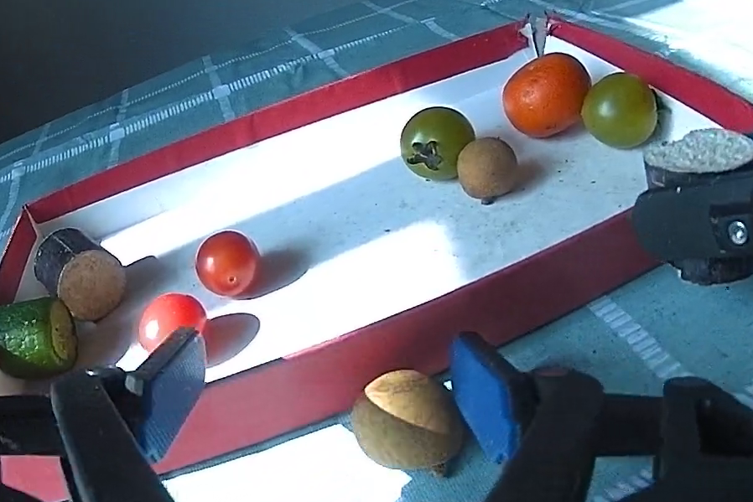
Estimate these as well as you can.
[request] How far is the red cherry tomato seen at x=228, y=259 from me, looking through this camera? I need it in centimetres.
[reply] 24.4 centimetres or so.
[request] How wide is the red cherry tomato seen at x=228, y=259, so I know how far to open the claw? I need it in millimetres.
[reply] Around 25 millimetres across.
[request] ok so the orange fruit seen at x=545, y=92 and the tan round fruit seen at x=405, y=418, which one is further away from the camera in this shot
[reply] The orange fruit is farther.
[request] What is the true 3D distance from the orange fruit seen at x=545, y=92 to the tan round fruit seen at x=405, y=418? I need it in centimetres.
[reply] Around 18.0 centimetres.
